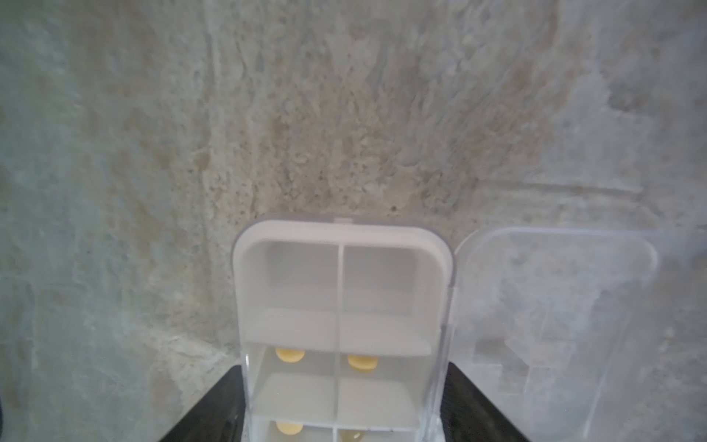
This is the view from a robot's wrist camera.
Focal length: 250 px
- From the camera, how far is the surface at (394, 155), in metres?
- about 0.075 metres
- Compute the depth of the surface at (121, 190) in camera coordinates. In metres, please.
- about 0.082 metres
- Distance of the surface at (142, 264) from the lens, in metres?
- about 0.089 metres
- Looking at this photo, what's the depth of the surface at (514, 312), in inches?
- about 3.5 inches
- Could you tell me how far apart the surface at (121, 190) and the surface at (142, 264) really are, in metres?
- about 0.025 metres
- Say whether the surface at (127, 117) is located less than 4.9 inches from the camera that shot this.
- yes
